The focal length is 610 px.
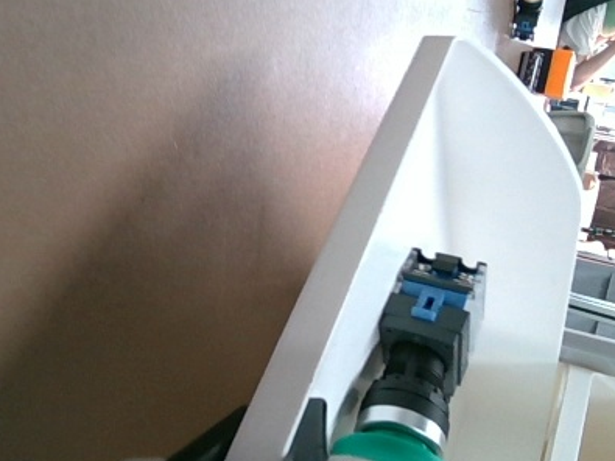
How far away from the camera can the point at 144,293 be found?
212 mm

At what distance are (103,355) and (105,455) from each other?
0.132 feet

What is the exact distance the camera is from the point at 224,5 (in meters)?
0.212

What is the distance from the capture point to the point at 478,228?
0.921 feet

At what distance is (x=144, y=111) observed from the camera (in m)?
0.188

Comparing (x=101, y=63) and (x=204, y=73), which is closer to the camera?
(x=101, y=63)

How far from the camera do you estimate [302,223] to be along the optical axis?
0.321 m

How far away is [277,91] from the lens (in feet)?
0.858

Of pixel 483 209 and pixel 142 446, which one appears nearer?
pixel 142 446

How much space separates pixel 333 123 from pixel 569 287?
5.81 inches

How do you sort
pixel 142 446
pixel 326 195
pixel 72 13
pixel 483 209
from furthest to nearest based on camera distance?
pixel 326 195 → pixel 483 209 → pixel 142 446 → pixel 72 13

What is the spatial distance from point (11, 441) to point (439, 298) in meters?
0.143

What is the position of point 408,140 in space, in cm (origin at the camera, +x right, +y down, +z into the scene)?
(3.0, -2.7, 18.0)

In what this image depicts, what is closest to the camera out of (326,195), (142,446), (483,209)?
(142,446)

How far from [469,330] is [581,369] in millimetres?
164

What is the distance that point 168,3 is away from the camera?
0.611 ft

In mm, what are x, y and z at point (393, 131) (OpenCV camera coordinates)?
(26, -30, 184)

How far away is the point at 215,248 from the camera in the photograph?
24.8 cm

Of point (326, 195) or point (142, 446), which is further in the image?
point (326, 195)

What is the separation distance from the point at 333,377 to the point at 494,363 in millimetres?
173

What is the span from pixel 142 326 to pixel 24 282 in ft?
0.194

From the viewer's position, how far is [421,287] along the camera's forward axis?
8.83 inches

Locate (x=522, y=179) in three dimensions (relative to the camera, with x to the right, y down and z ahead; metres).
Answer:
(0.095, -0.022, 0.264)
